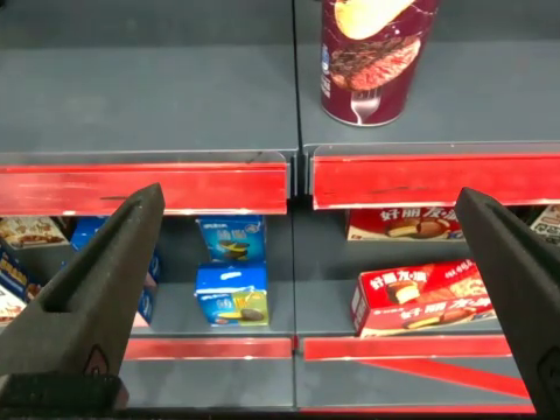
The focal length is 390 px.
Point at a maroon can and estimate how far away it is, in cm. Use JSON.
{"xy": [372, 53], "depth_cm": 23.9}
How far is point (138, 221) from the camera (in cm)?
10.3
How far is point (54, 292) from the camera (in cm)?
8.0
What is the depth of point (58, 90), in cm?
33.4
